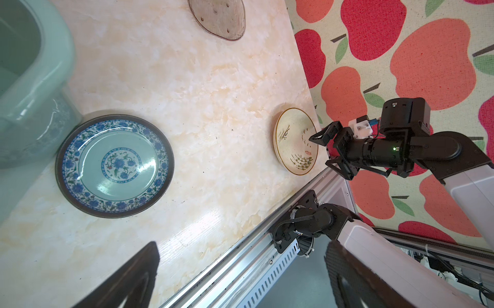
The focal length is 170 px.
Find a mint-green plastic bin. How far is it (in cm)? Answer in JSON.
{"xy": [47, 102], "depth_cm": 11.5}
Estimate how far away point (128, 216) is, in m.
0.269
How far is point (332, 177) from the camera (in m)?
0.615
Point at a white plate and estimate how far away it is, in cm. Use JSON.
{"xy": [296, 151], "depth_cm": 51.7}
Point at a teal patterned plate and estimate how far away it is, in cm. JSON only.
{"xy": [114, 165], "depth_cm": 27.7}
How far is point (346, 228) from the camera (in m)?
0.347
